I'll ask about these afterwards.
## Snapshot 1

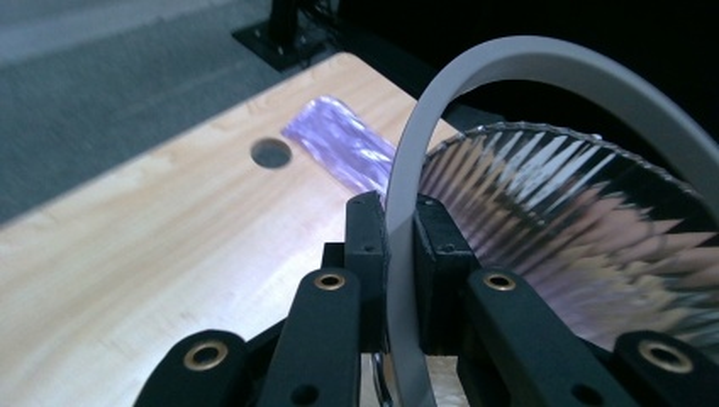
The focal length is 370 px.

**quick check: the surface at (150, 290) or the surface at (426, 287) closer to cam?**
the surface at (426, 287)

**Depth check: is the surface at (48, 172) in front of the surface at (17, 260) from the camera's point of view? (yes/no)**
no

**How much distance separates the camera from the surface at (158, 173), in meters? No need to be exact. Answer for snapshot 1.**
0.40 m

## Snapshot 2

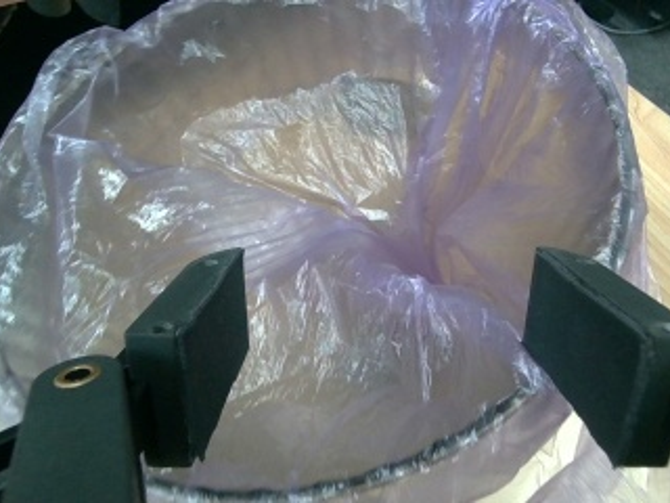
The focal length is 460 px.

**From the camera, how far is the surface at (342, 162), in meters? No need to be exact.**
0.23 m

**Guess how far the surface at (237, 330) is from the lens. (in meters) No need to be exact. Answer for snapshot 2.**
0.10 m

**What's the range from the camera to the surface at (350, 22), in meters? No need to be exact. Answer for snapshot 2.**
0.21 m

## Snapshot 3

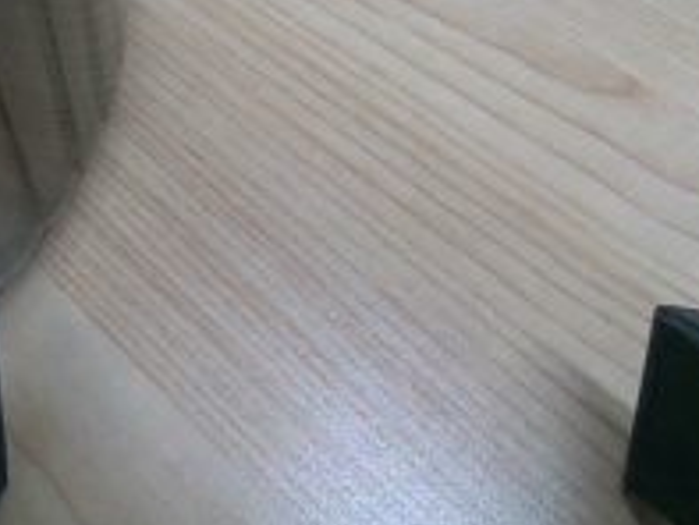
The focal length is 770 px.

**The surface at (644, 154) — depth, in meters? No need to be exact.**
0.13 m

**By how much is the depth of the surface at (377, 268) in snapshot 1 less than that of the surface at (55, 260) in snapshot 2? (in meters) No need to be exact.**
0.10 m

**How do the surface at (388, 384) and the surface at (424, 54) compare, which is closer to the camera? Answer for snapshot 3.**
the surface at (388, 384)

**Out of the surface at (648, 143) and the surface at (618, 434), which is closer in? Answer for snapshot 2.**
the surface at (618, 434)

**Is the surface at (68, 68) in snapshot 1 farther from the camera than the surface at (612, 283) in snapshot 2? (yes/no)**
yes

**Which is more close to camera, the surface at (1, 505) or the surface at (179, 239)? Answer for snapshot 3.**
the surface at (1, 505)

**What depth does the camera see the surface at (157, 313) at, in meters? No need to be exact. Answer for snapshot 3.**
0.11 m

